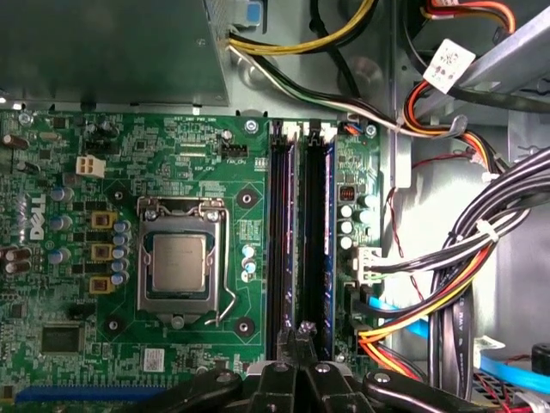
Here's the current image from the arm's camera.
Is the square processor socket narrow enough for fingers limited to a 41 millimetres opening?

yes

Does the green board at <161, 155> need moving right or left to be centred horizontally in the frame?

right

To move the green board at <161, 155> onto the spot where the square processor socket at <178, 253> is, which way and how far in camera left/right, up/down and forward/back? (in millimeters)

right: 12 millimetres, down: 57 millimetres, back: 8 millimetres

